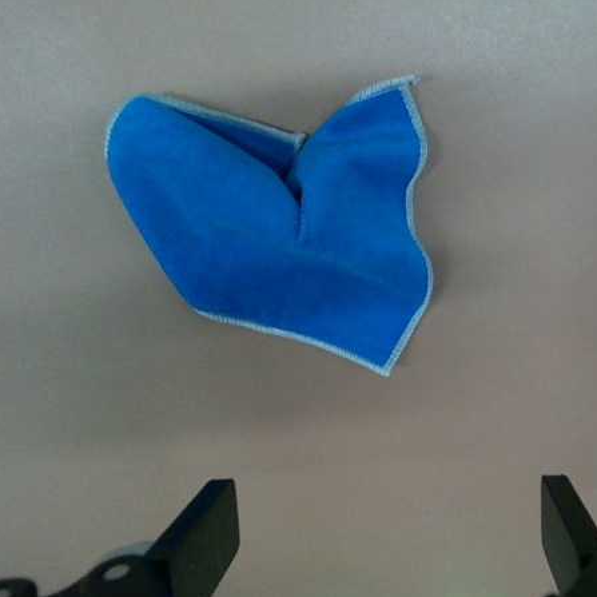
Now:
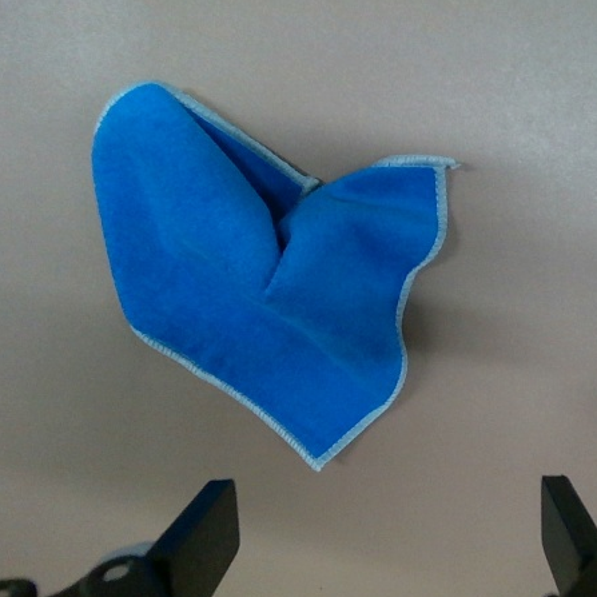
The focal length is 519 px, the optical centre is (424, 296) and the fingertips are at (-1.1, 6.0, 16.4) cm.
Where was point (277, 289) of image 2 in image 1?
[308, 232]
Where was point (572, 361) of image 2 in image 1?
[568, 216]
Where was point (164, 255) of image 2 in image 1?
[201, 241]
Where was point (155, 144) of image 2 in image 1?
[162, 149]
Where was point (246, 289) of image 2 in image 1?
[283, 241]
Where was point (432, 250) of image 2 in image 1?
[420, 160]
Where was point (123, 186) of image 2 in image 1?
[146, 194]
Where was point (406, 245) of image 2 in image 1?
[397, 163]
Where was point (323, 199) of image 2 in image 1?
[316, 147]
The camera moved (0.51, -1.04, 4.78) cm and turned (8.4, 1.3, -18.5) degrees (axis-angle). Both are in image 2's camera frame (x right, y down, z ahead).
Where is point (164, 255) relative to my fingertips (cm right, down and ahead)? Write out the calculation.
Match in image 1: (201, 241)
Lens distortion: small
With the camera's turn undone = (201, 241) rotated by (-8.4, -1.3, 18.5) degrees = (207, 246)
Parallax in x = 207 - 164 = 43 px
Pixels from centre = 207 - 424 = -217 px
Depth = (focal length * move right - pixels from centre * move ahead) / parallax = (519 * 0.51 - (-217) * 4.78) / 43 = (264.69 - (-1037.26)) / 43 = 1301.95 / 43 = 30.3 cm
Right of the camera ≈ -15.4 cm
Down from the camera ≈ -2.4 cm
Offset = (right, down, depth) - fingertips = (-15.4, -2.4, 30.3) - (-1.1, 6.0, 16.4) = (-14.3, -8.4, 13.9) cm
Between the fingers? no
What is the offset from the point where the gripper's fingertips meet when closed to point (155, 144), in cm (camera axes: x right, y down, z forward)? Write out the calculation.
Match in image 1: (162, 149)
Lens distortion: small
With the camera's turn undone = (162, 149) rotated by (-8.4, -1.3, 18.5) degrees = (205, 152)
Parallax in x = 205 - 155 = 50 px
Pixels from centre = 205 - 424 = -219 px
Depth = (focal length * move right - pixels from centre * move ahead) / parallax = (519 * 0.51 - (-219) * 4.78) / 50 = (264.69 - (-1046.82)) / 50 = 1311.51 / 50 = 26.2 cm
Right of the camera ≈ -13.8 cm
Down from the camera ≈ -7.7 cm
Offset = (right, down, depth) - fingertips = (-13.8, -7.7, 26.2) - (-1.1, 6.0, 16.4) = (-12.7, -13.7, 9.8) cm
Between the fingers? no
